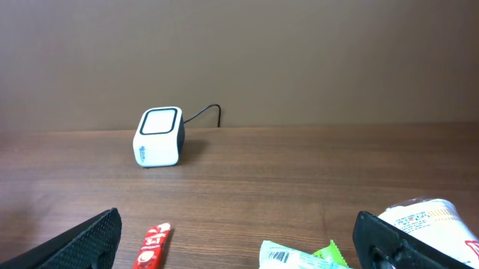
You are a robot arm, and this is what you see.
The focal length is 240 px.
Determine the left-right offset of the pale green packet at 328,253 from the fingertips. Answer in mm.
right 102 millimetres
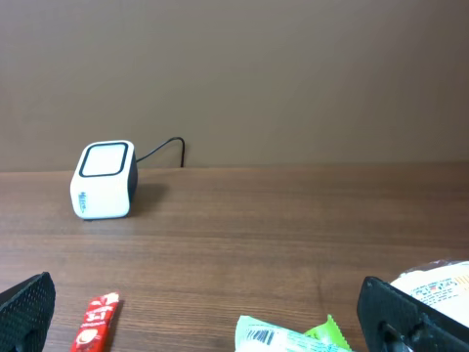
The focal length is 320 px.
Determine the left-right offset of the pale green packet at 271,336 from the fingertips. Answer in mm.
right 46 millimetres
